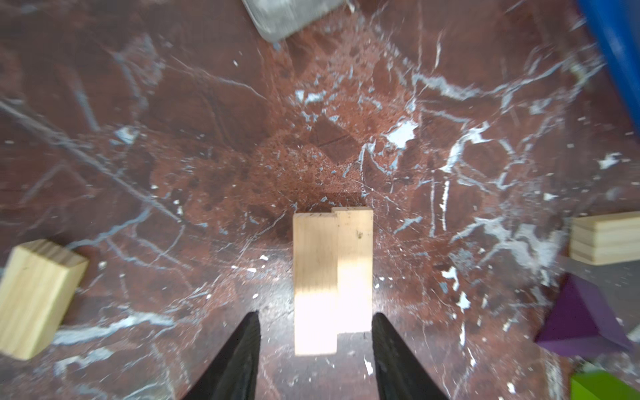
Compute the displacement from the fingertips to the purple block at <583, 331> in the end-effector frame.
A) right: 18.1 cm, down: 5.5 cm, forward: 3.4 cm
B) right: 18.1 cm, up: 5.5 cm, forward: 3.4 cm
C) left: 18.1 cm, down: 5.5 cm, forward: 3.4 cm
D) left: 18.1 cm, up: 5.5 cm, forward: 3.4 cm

A

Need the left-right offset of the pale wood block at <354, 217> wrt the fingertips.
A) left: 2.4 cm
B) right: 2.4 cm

B

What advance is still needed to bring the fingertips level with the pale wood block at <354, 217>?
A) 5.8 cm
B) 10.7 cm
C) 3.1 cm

A

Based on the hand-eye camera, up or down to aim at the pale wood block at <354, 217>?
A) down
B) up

B

